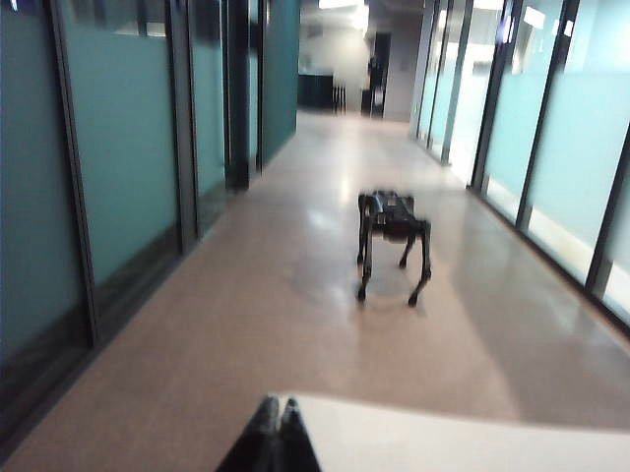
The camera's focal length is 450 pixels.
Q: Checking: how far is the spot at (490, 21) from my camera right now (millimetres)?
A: Around 3413 mm
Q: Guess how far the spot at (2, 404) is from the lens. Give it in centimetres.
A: Around 108.2 cm
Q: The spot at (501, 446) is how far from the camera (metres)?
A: Around 0.396 m
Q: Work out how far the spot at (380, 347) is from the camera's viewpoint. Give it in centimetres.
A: Around 163.9 cm
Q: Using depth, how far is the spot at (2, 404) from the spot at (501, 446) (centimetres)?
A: Around 118.2 cm
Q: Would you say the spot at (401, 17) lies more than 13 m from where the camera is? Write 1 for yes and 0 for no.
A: 0
